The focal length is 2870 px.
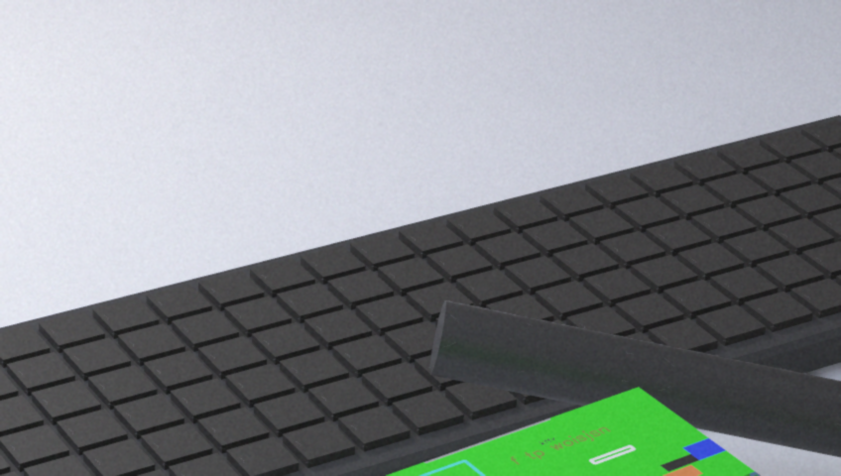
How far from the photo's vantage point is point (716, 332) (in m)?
0.926

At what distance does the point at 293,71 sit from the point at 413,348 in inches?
9.59

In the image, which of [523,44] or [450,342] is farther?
[523,44]

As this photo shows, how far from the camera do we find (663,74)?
3.721ft

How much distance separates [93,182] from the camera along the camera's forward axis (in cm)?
104.1

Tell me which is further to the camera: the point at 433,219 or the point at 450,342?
the point at 433,219

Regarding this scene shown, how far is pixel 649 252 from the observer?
971mm

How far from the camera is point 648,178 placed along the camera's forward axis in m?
1.018

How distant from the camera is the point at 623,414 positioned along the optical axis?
0.574 meters

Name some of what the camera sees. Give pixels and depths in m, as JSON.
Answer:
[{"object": "keyboard", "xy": [373, 303], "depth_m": 0.935}]

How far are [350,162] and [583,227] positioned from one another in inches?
4.49

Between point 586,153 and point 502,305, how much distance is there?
0.151 m

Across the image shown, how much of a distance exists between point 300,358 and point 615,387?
0.418 ft

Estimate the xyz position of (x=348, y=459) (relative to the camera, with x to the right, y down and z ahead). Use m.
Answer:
(-0.021, 0.066, 0.859)

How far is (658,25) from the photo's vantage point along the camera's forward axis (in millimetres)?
1176

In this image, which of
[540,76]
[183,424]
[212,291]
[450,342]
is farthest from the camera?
[540,76]

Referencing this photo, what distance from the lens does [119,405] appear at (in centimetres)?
87.7

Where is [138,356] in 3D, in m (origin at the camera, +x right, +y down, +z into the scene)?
(-0.089, 0.037, 0.902)
